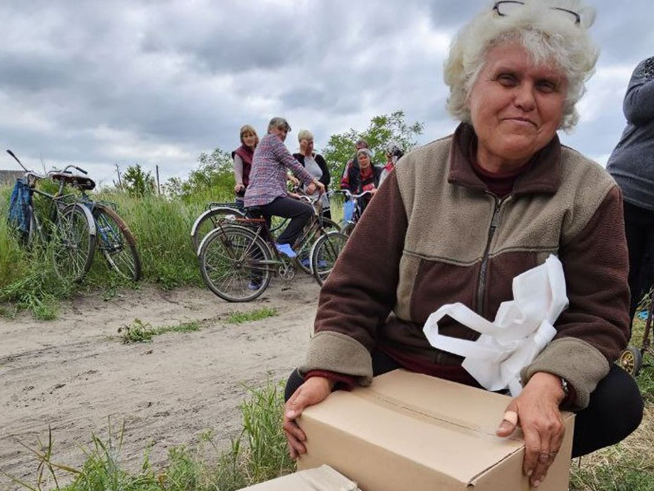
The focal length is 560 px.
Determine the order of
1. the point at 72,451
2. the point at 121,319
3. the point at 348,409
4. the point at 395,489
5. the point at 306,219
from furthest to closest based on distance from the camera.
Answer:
the point at 306,219 → the point at 121,319 → the point at 72,451 → the point at 348,409 → the point at 395,489

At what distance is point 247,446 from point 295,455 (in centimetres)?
79

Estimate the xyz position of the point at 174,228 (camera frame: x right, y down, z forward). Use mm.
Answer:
(-1578, -173, 5820)

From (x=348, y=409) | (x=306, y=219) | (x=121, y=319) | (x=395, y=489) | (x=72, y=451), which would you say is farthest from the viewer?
(x=306, y=219)

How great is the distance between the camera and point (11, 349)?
3654 mm

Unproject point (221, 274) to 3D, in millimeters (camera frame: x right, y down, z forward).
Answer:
(-997, 271, 5301)

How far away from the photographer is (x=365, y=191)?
7.25m

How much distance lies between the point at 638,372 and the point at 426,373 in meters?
1.74

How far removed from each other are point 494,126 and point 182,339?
3.08 m

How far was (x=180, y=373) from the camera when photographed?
3.17 meters

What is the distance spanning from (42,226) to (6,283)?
750 millimetres

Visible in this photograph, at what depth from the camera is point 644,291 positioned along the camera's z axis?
3242 mm

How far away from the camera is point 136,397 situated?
9.20 feet

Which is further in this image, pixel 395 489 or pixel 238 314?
pixel 238 314

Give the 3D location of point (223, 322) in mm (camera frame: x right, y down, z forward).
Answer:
(-820, 608, 4461)

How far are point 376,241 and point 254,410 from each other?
87 cm

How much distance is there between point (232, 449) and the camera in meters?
1.79

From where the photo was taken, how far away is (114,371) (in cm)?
321

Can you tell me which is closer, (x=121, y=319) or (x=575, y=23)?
(x=575, y=23)

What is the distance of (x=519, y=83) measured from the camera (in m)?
1.32

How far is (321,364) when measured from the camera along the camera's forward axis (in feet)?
4.16

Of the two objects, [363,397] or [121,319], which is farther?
[121,319]

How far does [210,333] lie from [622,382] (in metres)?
3.24
